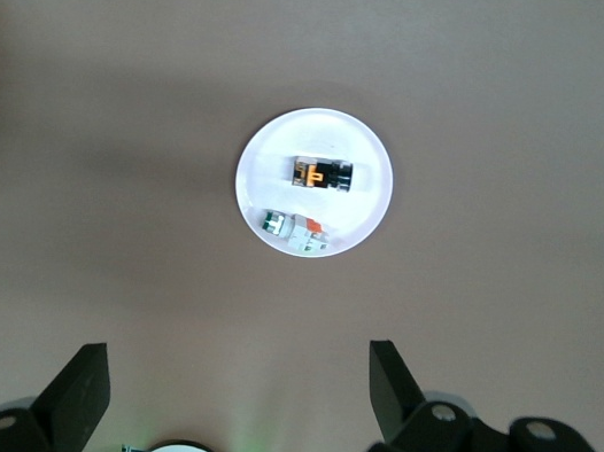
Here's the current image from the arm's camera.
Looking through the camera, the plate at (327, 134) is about 523 millimetres away.
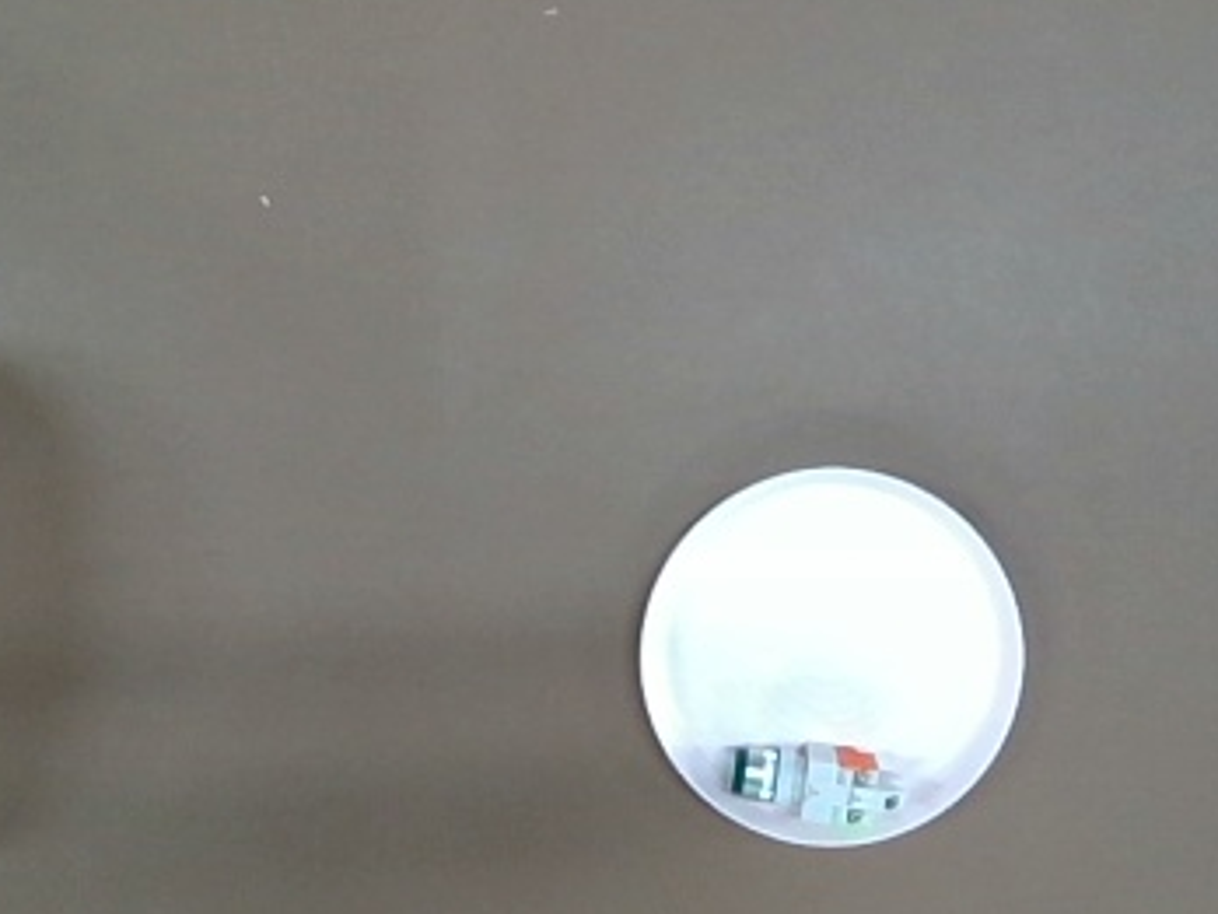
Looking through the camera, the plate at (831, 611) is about 669 millimetres away.
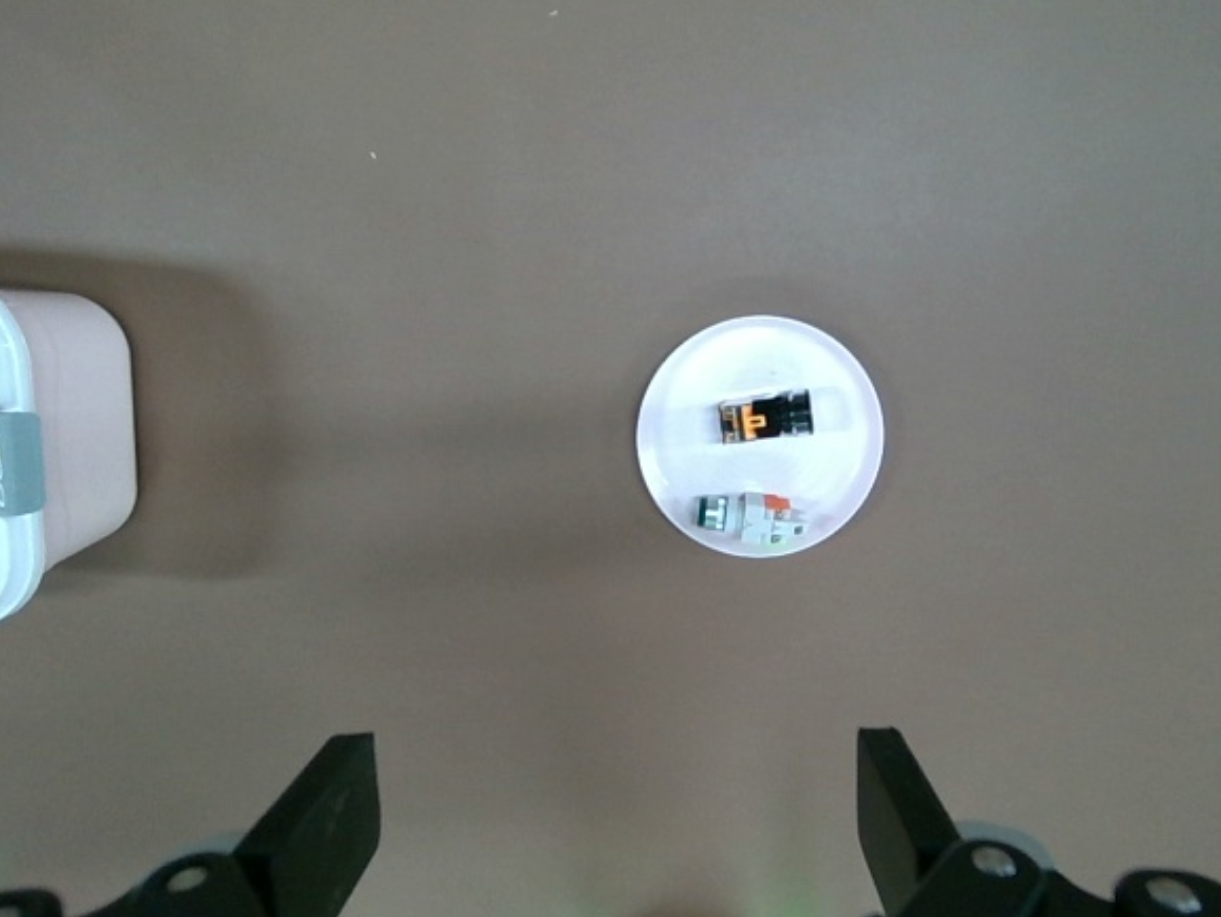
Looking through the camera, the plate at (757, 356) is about 618 millimetres away.
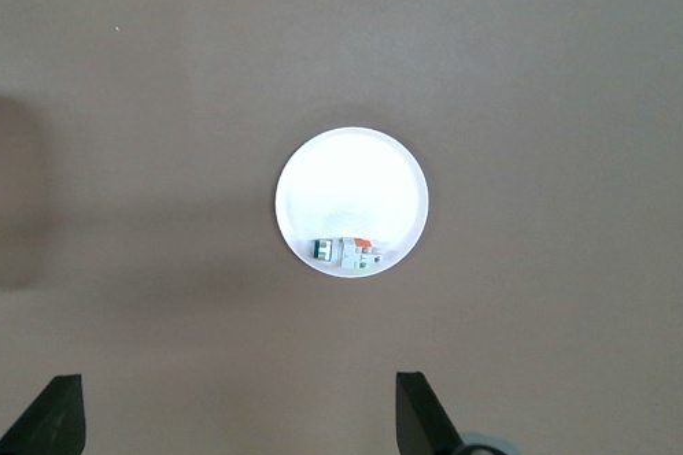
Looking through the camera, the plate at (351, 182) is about 656 millimetres away.
